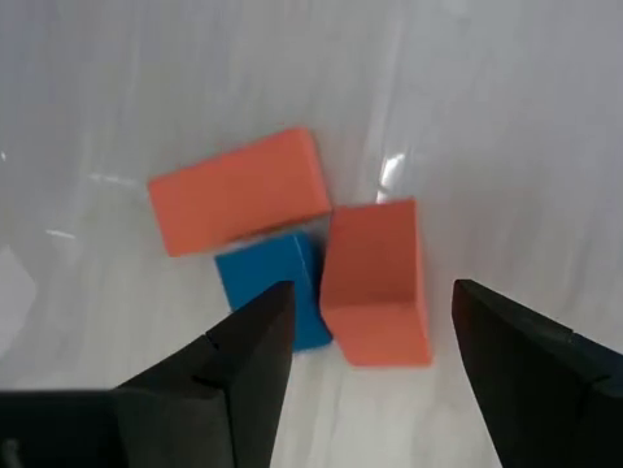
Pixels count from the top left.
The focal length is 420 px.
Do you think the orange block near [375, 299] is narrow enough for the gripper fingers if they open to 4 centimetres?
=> Yes
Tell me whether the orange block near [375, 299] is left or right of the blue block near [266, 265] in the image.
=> Right
